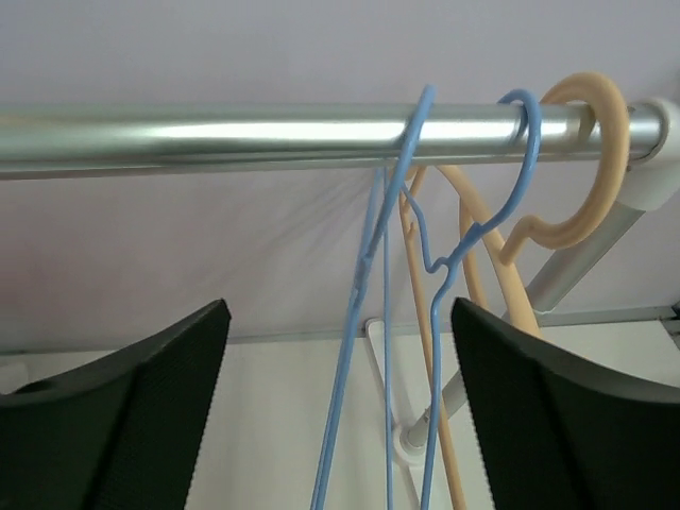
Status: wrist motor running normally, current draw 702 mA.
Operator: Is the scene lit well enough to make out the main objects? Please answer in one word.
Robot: Yes
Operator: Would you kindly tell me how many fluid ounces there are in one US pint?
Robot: There are 16 US fluid ounces in one US pint.
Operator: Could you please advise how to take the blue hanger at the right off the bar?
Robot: Grip it gently below the hook and lift it up until the hook clears the bar before pulling it away.
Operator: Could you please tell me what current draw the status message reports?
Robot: 702 mA
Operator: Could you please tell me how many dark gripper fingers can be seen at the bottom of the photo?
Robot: Two gripper fingers
Operator: Point [177, 277] to the silver metal rail at pixel [213, 133], how far? (in millimetres) Tell me briefly.
Robot: Roughly 427 millimeters in a straight line.
